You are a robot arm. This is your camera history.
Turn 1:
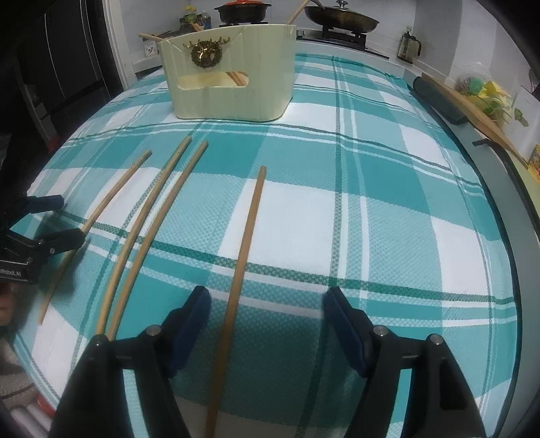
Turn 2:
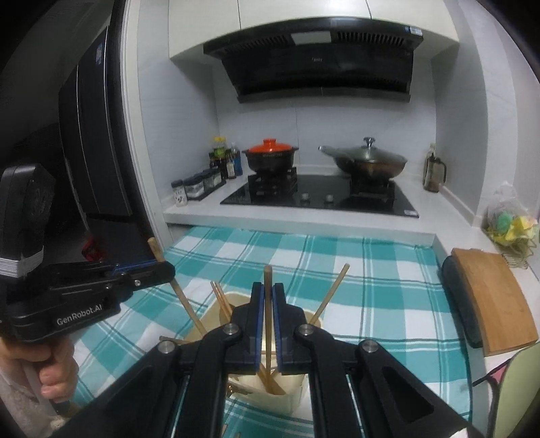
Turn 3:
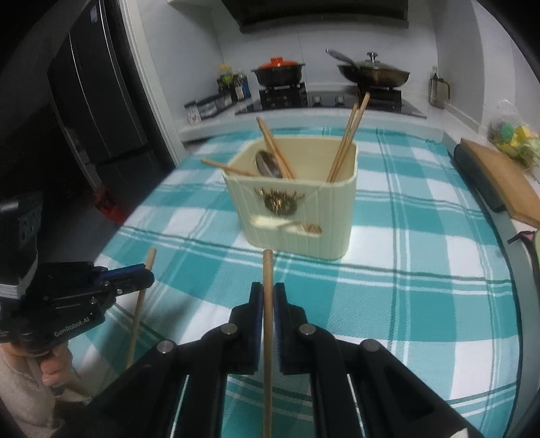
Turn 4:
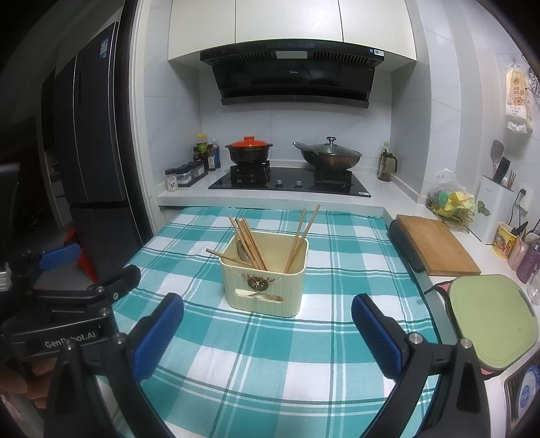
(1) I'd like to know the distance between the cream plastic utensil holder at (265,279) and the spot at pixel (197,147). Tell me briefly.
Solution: About 107.6 cm, straight-line.
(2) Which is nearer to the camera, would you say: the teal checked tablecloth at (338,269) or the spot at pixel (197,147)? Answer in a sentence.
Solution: It's the teal checked tablecloth at (338,269).
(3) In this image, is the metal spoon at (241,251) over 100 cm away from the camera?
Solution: No
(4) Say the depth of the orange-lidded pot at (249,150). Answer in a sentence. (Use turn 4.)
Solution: It's roughly 94.7 cm from the lens.
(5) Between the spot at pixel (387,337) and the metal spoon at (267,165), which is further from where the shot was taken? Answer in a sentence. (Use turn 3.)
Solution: The metal spoon at (267,165) is farther.
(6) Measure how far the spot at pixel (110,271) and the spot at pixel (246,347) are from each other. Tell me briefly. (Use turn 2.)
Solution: Straight line: 15.9 cm.
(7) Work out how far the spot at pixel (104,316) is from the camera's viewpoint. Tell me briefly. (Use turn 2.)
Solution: 9.0 cm from the camera.
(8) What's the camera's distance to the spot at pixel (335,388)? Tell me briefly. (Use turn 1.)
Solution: Close to 9.0 cm.
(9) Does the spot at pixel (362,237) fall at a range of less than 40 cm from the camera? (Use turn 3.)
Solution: Yes
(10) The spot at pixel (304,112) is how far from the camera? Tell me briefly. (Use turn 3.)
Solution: Somewhere near 61.3 cm.
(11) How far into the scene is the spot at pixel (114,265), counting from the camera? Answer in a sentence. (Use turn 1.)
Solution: The camera is 13.0 cm from the spot at pixel (114,265).
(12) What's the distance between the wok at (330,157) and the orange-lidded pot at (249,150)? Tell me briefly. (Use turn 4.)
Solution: roughly 38.2 cm
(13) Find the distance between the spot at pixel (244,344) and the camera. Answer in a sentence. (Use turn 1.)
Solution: That's 10.6 cm.
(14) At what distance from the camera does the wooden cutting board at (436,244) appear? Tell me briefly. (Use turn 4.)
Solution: About 45.3 cm from the camera.
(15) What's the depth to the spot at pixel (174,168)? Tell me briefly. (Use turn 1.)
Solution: About 18.4 cm from the camera.
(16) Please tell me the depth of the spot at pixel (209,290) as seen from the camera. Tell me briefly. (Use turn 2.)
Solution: Somewhere near 47.6 cm.
